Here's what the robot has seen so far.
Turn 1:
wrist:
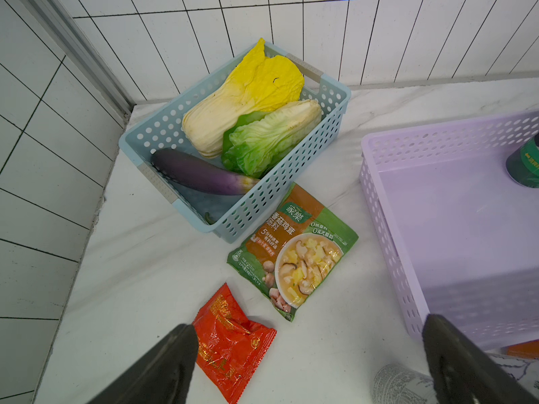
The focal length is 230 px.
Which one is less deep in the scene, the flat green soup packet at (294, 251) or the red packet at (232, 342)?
The red packet

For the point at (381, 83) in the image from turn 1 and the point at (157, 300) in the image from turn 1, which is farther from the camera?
The point at (381, 83) in the image from turn 1

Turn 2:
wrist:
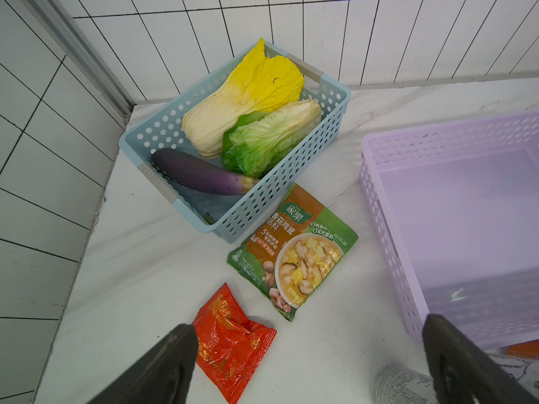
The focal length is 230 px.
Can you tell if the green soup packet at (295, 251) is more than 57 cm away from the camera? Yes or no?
No

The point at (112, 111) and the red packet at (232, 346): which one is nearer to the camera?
The red packet at (232, 346)

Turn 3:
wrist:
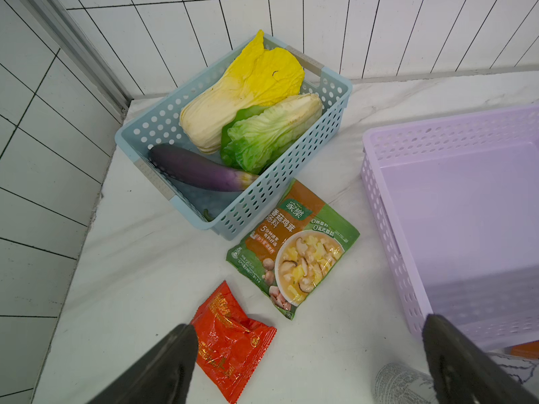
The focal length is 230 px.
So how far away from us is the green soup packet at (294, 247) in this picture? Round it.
Approx. 31 cm

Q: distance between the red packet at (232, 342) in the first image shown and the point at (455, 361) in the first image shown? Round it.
Approx. 26 cm

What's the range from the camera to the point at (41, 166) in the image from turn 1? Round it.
Approx. 37 cm

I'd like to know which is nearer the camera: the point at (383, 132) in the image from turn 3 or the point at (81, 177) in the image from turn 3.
The point at (383, 132) in the image from turn 3

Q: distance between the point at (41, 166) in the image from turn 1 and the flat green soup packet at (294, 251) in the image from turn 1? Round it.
Approx. 38 cm

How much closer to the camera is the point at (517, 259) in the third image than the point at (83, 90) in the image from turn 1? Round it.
17 cm

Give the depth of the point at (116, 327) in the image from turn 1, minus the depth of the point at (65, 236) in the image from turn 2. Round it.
-7 cm

